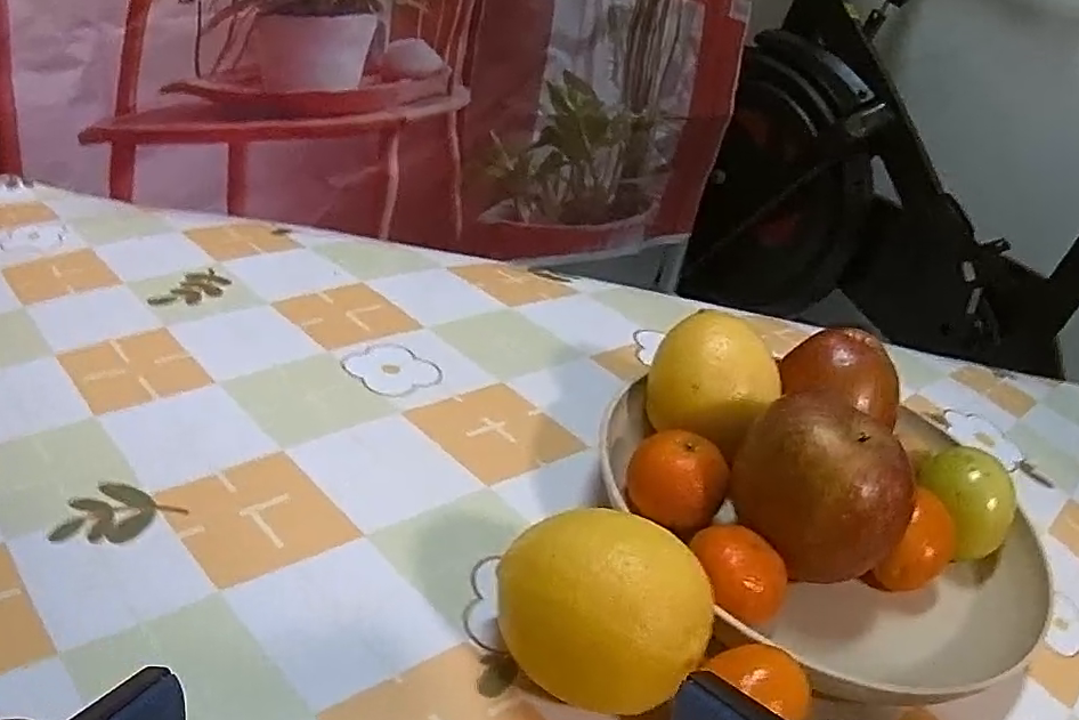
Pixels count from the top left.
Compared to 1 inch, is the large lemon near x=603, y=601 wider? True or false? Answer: True
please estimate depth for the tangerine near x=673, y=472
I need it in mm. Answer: Maybe 293 millimeters.
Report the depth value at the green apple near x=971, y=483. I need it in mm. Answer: The depth is 293 millimeters.
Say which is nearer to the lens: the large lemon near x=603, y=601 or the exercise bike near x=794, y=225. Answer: The large lemon is the nearer one.
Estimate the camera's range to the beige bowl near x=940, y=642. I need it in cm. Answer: Somewhere near 27.3 centimeters.
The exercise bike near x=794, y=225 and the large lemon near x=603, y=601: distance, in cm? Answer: Roughly 126.0 centimeters in a straight line.
